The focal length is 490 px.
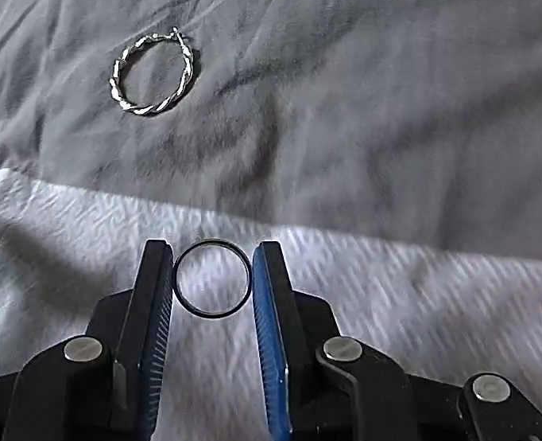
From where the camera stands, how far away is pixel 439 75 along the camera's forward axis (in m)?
0.17

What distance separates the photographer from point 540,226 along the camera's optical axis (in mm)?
153

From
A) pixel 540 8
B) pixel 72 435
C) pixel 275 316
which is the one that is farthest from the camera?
pixel 540 8

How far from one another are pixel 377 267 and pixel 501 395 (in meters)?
0.09

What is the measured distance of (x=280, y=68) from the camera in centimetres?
18.5

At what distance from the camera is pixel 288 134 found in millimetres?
179

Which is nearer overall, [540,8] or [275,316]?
[275,316]

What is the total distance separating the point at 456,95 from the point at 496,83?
17 mm

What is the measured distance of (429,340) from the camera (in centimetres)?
15.3

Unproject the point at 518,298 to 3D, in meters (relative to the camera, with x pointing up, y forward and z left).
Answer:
(-0.029, 0.150, -0.083)

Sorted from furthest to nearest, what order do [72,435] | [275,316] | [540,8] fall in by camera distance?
[540,8]
[275,316]
[72,435]

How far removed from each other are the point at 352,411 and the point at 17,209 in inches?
7.12

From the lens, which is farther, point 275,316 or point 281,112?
point 281,112

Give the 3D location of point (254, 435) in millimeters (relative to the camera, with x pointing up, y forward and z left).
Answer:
(-74, 156, 4)

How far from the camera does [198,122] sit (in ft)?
0.62

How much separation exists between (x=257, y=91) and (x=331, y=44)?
3.5 centimetres

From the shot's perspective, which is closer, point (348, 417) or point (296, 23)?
point (348, 417)

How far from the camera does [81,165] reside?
0.644ft

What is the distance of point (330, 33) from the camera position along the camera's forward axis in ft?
0.60

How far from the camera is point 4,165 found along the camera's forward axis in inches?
8.15

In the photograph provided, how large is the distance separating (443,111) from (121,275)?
133mm

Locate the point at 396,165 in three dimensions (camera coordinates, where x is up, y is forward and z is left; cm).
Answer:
(1.8, 16.8, -4.4)

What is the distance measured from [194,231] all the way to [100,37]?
10.9cm
